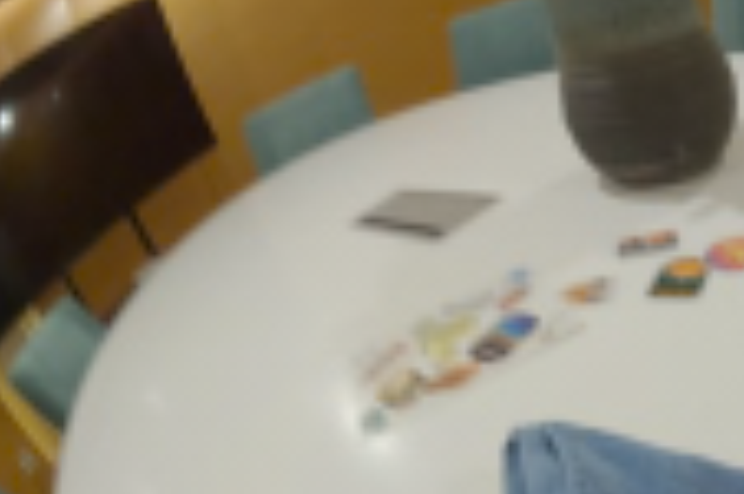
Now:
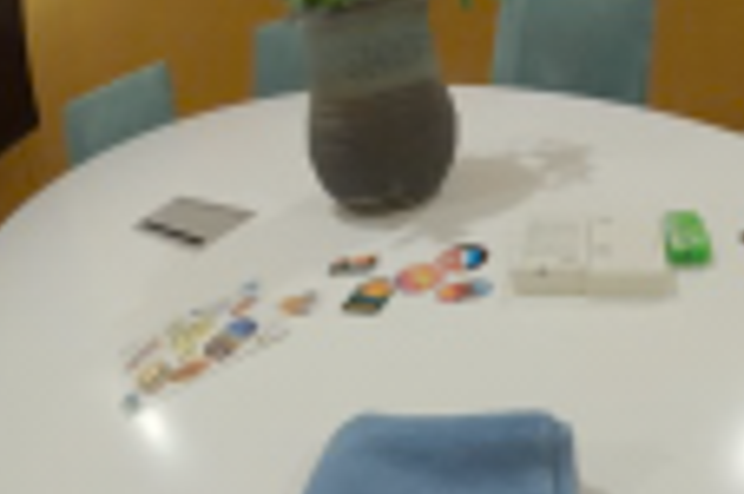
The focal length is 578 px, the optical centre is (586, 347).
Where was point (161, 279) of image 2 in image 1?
[397, 275]
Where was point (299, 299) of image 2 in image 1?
[587, 286]
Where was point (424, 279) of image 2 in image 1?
[743, 255]
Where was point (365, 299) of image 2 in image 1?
[675, 281]
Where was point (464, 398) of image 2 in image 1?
out of view
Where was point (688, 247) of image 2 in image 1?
out of view
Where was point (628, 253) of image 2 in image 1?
out of view
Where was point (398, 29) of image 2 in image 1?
out of view
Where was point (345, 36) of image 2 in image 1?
out of view
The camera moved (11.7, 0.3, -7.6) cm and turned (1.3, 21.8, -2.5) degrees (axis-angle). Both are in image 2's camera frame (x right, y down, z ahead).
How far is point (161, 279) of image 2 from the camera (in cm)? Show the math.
Same point in image 1: (397, 275)
Lens distortion: too large to triangulate
Estimated depth ≈ 62.5 cm
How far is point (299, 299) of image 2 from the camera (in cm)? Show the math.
Same point in image 1: (587, 286)
Lens distortion: too large to triangulate
Estimated depth ≈ 56.7 cm
